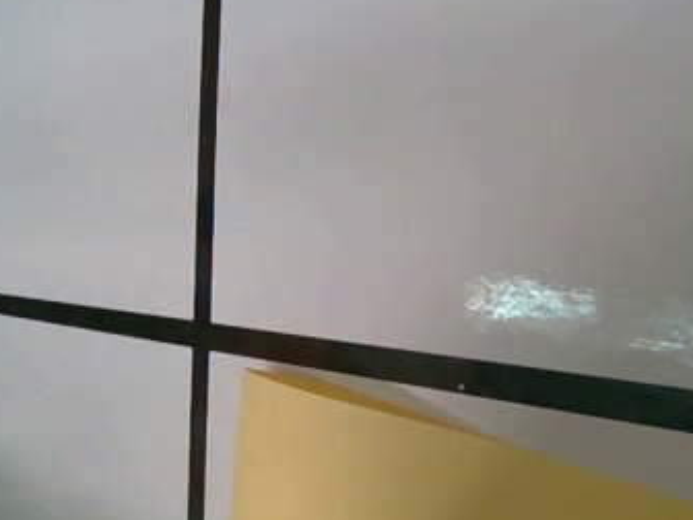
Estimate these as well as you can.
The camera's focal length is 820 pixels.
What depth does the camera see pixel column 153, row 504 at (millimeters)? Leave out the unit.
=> 126
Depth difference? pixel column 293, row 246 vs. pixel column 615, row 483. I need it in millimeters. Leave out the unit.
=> 31
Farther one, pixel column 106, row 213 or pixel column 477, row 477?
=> pixel column 106, row 213
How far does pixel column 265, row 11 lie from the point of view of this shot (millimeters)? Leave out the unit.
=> 112
